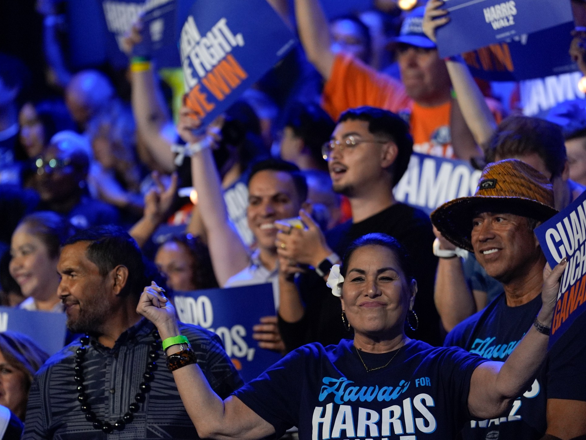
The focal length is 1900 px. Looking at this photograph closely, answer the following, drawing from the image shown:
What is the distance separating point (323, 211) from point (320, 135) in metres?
1.00

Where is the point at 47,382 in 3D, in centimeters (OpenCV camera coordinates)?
(-91, 60, 703)

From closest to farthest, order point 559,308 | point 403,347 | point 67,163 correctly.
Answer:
point 559,308, point 403,347, point 67,163

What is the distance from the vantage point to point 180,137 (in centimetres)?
1259

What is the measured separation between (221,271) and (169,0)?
2.38 meters

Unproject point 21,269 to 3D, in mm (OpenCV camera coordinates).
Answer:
(-1480, 271, 10390)

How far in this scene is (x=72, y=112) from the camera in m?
17.2

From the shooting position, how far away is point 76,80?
17.2 metres

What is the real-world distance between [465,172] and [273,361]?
1.46 m

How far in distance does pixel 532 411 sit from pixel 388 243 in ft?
2.46

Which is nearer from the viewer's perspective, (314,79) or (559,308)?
(559,308)

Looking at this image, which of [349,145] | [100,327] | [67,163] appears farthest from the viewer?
[67,163]

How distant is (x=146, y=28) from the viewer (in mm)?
11976

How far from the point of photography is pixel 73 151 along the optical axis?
12.5 m

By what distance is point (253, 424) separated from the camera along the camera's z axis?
235 inches

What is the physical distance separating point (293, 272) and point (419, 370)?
6.76 feet

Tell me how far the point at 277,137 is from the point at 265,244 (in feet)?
14.3

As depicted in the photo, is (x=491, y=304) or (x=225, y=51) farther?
(x=225, y=51)

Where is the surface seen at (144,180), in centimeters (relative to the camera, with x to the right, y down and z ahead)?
(-122, -32, 1565)

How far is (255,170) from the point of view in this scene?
9.81 meters

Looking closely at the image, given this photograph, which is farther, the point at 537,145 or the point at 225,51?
the point at 225,51

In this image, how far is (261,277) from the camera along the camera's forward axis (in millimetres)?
9625

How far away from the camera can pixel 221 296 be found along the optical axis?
887 cm
